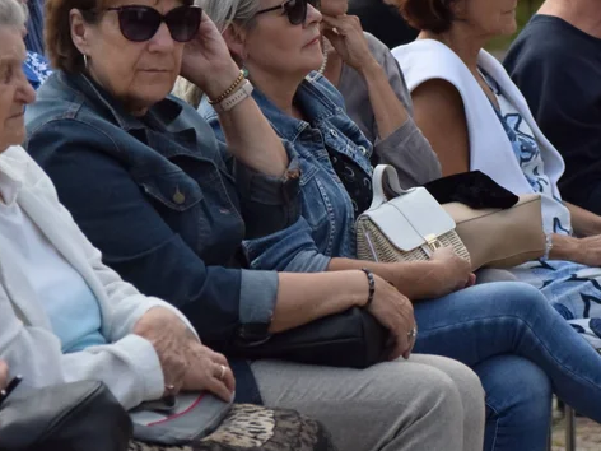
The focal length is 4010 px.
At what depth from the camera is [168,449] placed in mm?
7594

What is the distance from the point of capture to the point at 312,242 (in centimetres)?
922

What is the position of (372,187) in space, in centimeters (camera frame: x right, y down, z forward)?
(18, -9, 1000)

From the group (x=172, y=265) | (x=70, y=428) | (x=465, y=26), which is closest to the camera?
(x=70, y=428)

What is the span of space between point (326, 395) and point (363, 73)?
7.46 feet

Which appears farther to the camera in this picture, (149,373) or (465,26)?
(465,26)

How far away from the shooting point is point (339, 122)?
10.0 m

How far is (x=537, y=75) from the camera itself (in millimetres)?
11491

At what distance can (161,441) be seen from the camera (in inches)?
301

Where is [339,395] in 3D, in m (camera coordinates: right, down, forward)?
(0.08, 0.36, 8.49)

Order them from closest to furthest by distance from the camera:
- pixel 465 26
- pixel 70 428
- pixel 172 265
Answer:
pixel 70 428 < pixel 172 265 < pixel 465 26

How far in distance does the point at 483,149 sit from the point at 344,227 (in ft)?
4.37

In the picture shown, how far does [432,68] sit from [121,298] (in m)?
2.94

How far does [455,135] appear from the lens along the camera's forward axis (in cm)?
1104

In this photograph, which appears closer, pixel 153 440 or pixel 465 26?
pixel 153 440

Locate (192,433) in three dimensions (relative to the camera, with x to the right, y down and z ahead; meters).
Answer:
(-0.21, 0.40, 7.73)

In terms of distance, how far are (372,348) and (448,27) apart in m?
2.59

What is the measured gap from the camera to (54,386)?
23.0ft

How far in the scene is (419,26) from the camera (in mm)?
11213

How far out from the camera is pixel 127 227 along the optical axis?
838cm

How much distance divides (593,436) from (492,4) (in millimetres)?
2968

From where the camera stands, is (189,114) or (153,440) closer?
(153,440)

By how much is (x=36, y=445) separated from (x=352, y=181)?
3.21 m
